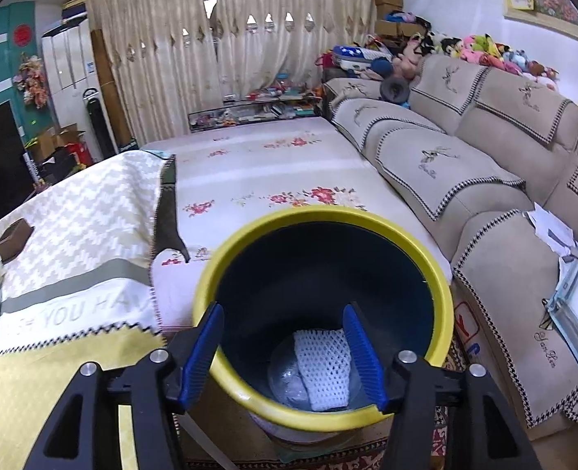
### i need the depth for the spot at 426,342
(Unit: cm)
18.2 cm

### i need the depth for the spot at 179,370
(Unit: cm)
6.7 cm

### i need the depth for the spot at 407,177
(Unit: cm)
99.1 cm

### i need the depth for the spot at 244,204
(Unit: cm)
116.0 cm

### i need the depth for the spot at 319,161
(Unit: cm)
146.4 cm

### i need the depth for the spot at 202,81
(Unit: cm)
221.3 cm

### The spot at 345,39 — depth? (Unit: cm)
203.3 cm

